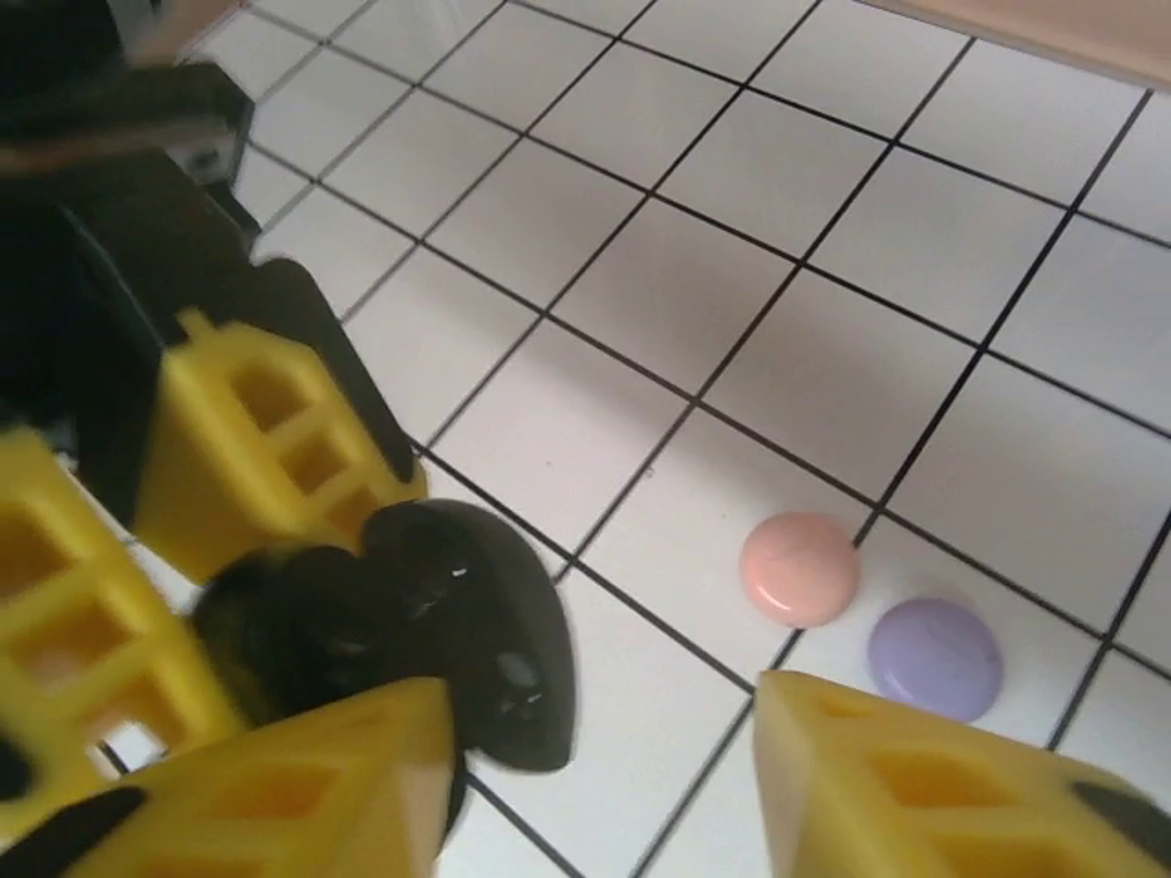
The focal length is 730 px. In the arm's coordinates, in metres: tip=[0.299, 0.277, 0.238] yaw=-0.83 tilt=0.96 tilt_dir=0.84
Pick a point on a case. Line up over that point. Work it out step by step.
Case: at (449, 622)
Spot straight below the gripper: (676, 789)
Error right in the picture ~ -0.021 m
Error up in the picture ~ 0.013 m
Picture right, in the arm's axes = (cos(yaw), sin(yaw)) = (cos(-0.83), sin(-0.83)) = (0.675, -0.738)
Picture up, in the arm's axes = (-sin(yaw), cos(yaw)) = (0.738, 0.675)
Move = error right * picture right + error up * picture up = -0.021 * (0.675, -0.738) + 0.013 * (0.738, 0.675) = (-0.005, 0.024) m
Goal = tip + move = (0.299, 0.277) + (-0.005, 0.024) = (0.294, 0.301) m
Length of the move = sqrt((-0.005)**2 + 0.024**2) = 0.025 m
Lined up before the move (within 0.02 m)? 0.025 >= 0.02, so no
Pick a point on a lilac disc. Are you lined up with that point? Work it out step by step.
Lilac disc: at (937, 657)
Spot straight below the gripper: (676, 789)
Error right in the picture ~ 0.104 m
Error up in the picture ~ 0.043 m
Picture right, in the arm's axes = (cos(yaw), sin(yaw)) = (cos(-0.83), sin(-0.83)) = (0.675, -0.738)
Picture up, in the arm's axes = (-sin(yaw), cos(yaw)) = (0.738, 0.675)
Move = error right * picture right + error up * picture up = 0.104 * (0.675, -0.738) + 0.043 * (0.738, 0.675) = (0.102, -0.048) m
Goal = tip + move = (0.299, 0.277) + (0.102, -0.048) = (0.401, 0.229) m
Length of the move = sqrt(0.102**2 + (-0.048)**2) = 0.113 m
Lined up (within 0.02 m)? 0.113 >= 0.02, so no
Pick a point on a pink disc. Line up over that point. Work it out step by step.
Pink disc: at (800, 567)
Spot straight below the gripper: (676, 789)
Error right in the picture ~ 0.058 m
Error up in the picture ~ 0.081 m
Picture right, in the arm's axes = (cos(yaw), sin(yaw)) = (cos(-0.83), sin(-0.83)) = (0.675, -0.738)
Picture up, in the arm's axes = (-sin(yaw), cos(yaw)) = (0.738, 0.675)
Move = error right * picture right + error up * picture up = 0.058 * (0.675, -0.738) + 0.081 * (0.738, 0.675) = (0.099, 0.012) m
Goal = tip + move = (0.299, 0.277) + (0.099, 0.012) = (0.398, 0.289) m
Length of the move = sqrt(0.099**2 + 0.012**2) = 0.100 m
Lined up before the move (within 0.02 m)? 0.100 >= 0.02, so no
